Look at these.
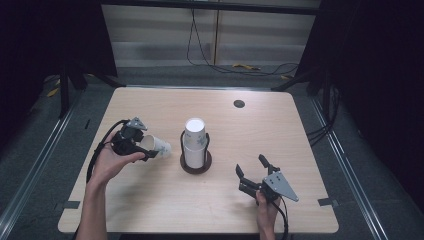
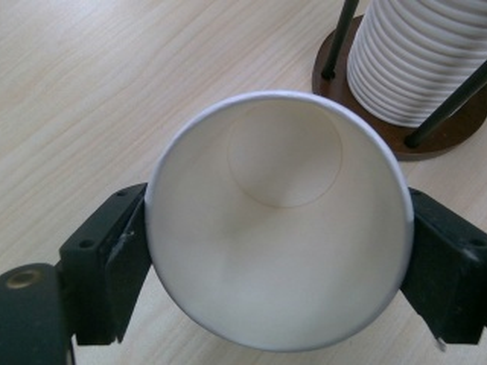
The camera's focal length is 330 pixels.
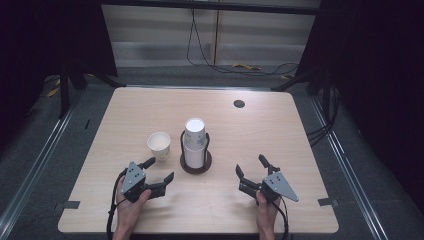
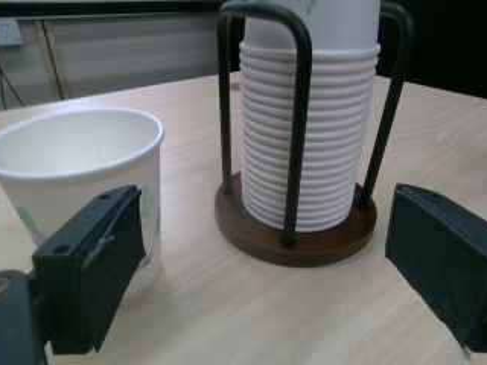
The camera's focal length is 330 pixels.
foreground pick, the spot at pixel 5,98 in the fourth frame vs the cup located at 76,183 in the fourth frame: cup located at 76,183 in the fourth frame
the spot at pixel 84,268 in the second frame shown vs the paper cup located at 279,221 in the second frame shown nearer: spot at pixel 84,268 in the second frame shown
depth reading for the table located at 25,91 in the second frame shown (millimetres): 212
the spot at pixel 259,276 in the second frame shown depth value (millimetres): 99
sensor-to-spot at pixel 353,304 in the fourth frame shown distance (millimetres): 167
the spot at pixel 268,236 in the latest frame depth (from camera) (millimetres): 193
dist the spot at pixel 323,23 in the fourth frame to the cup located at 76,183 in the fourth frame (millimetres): 119
